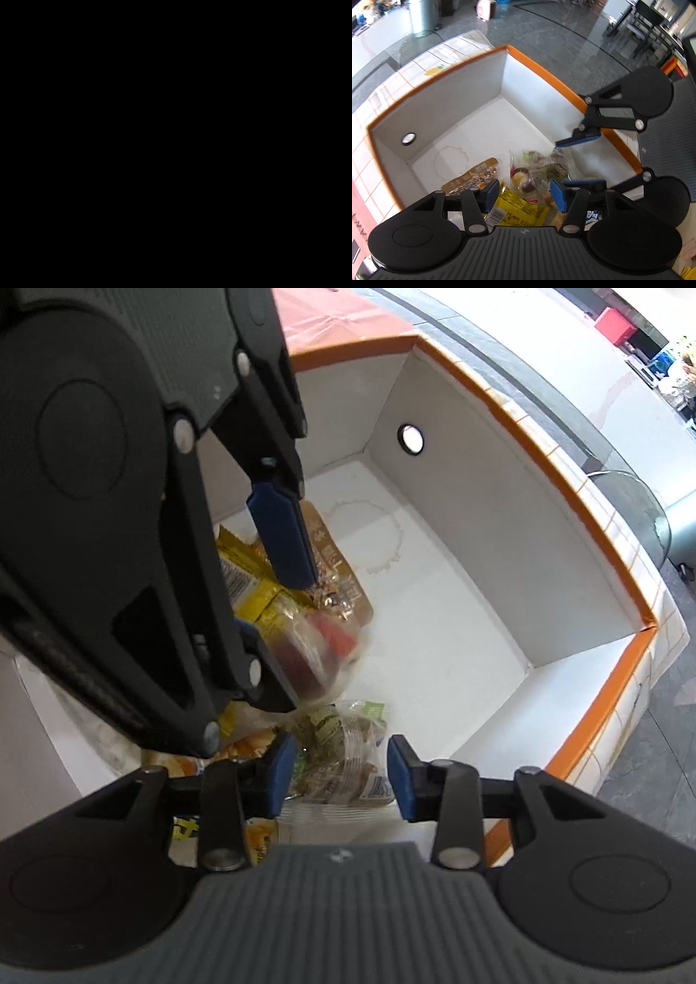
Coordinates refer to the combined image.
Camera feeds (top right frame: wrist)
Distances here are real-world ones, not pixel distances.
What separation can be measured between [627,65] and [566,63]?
3.313 feet

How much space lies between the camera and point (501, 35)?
1.07 m

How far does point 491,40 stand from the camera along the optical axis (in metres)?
1.02

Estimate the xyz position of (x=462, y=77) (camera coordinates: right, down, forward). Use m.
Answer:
(-0.080, -0.085, 0.182)

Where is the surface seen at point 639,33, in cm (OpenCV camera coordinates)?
(145.9, -141.1, 125.9)

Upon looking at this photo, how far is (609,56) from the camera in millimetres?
1378

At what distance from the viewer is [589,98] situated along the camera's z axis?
0.447ft

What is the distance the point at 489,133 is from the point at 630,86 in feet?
0.67

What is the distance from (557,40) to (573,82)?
59.3 centimetres

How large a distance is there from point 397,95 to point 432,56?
0.436 ft

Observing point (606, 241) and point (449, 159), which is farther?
point (449, 159)

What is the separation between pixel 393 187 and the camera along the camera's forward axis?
0.10 metres

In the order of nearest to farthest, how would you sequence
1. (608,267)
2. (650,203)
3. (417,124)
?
1. (608,267)
2. (650,203)
3. (417,124)

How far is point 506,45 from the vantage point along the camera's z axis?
0.633 ft

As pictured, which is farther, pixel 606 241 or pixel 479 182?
pixel 479 182

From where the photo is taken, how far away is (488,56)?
0.608 ft

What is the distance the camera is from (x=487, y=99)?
265mm
